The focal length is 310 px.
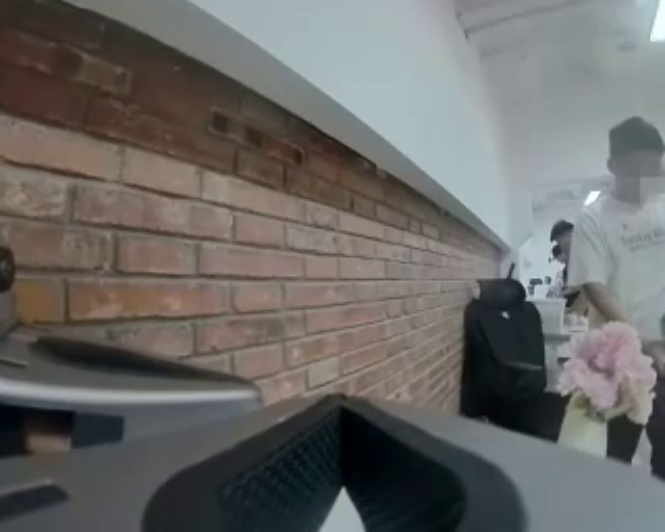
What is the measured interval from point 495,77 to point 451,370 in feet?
8.764

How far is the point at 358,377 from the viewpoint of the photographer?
2.530ft

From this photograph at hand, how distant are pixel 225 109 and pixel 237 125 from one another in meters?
0.035

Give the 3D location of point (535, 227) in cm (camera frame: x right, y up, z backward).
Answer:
(230.6, 42.4, -313.9)

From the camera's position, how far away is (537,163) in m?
2.589

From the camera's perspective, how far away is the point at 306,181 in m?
0.638

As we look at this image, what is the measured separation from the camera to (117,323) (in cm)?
35.2

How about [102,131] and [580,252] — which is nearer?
[102,131]

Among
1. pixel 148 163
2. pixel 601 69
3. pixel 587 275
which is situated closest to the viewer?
pixel 148 163

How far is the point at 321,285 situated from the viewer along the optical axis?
2.188 feet

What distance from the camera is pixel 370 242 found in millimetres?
836

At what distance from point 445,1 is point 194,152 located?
174.1cm

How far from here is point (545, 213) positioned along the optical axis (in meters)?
3.045

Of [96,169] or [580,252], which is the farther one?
[580,252]

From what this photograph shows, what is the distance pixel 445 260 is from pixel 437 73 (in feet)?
2.581

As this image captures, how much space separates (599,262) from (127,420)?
1.194 m

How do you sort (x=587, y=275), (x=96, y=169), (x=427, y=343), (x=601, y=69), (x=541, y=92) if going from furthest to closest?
(x=541, y=92), (x=601, y=69), (x=427, y=343), (x=587, y=275), (x=96, y=169)

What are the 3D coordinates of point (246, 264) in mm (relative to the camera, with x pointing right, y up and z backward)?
(-144, 1, -517)

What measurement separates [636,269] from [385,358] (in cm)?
84.3

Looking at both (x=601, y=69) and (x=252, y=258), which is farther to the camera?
(x=601, y=69)

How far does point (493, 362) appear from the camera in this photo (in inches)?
55.48

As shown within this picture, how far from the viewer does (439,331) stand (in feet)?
4.139

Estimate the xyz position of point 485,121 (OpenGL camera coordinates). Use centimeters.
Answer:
(98.9, 94.2, -178.1)
